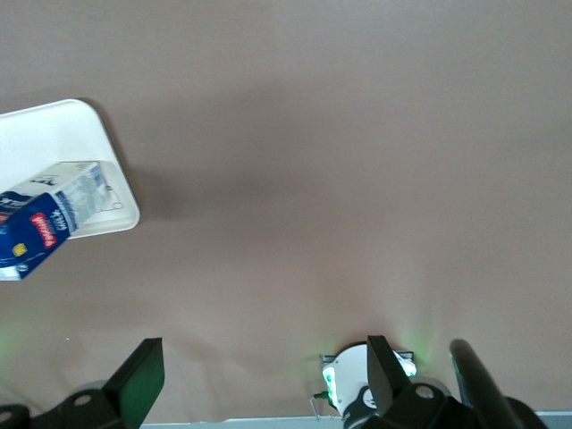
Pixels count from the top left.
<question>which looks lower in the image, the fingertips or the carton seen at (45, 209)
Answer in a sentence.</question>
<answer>The fingertips are lower in the image.</answer>
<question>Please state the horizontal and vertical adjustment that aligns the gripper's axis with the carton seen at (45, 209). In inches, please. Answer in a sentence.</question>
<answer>The gripper should go 11.7 inches to the left and 1.4 inches up.</answer>
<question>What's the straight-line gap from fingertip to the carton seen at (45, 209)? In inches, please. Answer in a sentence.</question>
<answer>Distance from the claw tips to the carton is estimated at 16.1 inches.</answer>
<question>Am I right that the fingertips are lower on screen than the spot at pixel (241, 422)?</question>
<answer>No.</answer>
